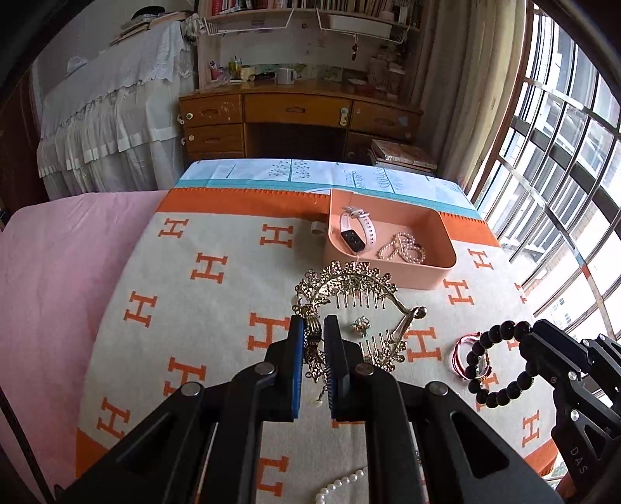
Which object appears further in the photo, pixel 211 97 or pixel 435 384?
pixel 211 97

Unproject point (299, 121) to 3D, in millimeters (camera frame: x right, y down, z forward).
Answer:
(-45, -658, 975)

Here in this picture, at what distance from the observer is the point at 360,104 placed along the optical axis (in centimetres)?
88.2

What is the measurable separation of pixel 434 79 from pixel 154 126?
138.4cm

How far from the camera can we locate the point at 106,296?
381mm

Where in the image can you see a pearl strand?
(402, 250)

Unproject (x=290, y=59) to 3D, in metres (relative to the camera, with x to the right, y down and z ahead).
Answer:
(-0.119, -1.280, 1.087)

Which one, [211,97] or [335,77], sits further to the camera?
[335,77]

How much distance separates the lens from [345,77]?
46.08 inches

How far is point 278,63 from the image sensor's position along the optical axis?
1107 mm

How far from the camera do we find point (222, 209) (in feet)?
1.216

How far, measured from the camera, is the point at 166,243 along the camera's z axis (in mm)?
318

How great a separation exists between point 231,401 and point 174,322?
0.735ft

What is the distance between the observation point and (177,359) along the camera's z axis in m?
0.214

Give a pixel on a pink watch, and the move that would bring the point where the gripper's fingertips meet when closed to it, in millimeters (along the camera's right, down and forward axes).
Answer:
(355,233), offset (69, -78, 214)

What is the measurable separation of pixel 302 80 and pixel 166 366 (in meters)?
1.491

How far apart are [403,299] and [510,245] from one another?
816mm

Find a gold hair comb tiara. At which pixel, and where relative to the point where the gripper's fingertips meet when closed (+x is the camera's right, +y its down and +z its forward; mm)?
[349, 287], offset (24, -21, 6)

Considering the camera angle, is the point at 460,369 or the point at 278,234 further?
the point at 278,234

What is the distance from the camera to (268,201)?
0.390 metres

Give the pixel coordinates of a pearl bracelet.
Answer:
(340, 482)
